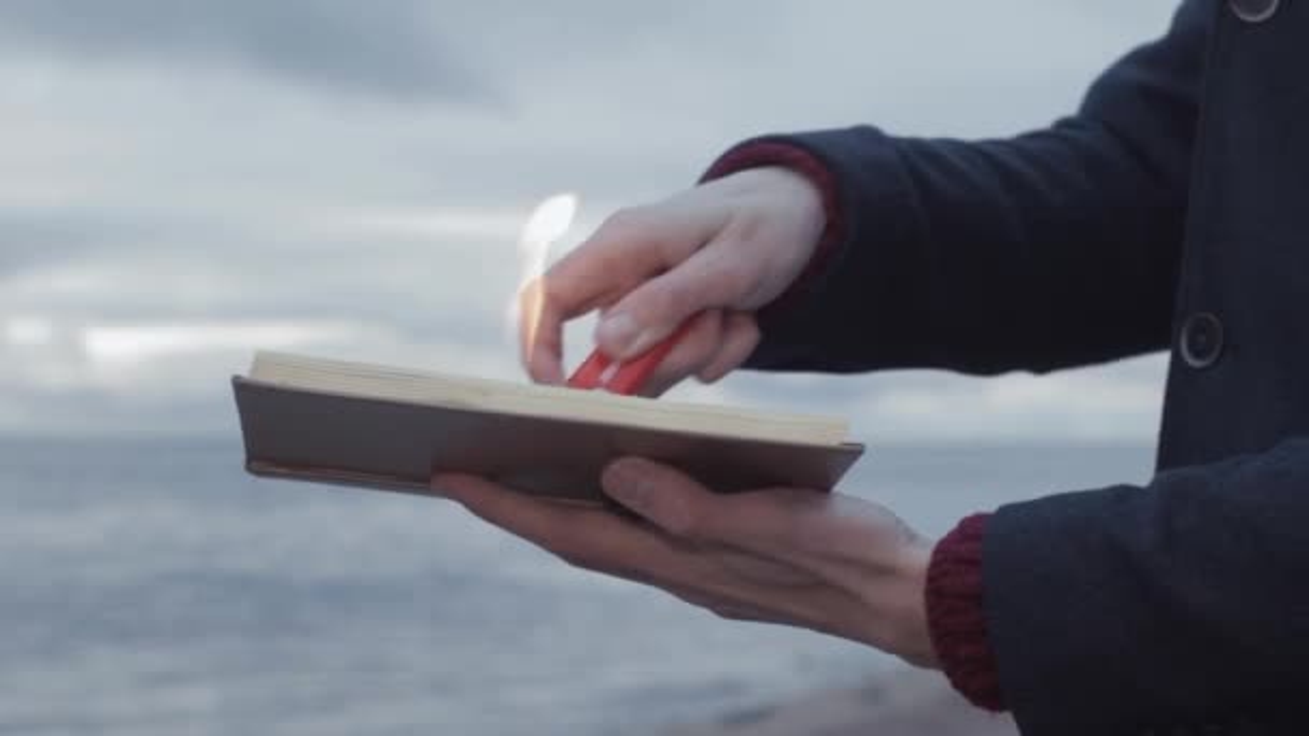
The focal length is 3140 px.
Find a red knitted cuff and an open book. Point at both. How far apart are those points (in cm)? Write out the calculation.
Red knitted cuff: pixel (963, 614), depth ≈ 116.5 cm
Open book: pixel (509, 431), depth ≈ 113.5 cm
Offset across the image ≈ 18.1 cm
Depth offset = 116.5 - 113.5 = 3.0 cm
Total distance = √(offset across the image² + depth offset²) = √(18.1² + 3.0²) = 18.3 cm
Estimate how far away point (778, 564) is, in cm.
123.4
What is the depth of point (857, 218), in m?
1.385
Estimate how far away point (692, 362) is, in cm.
133.8
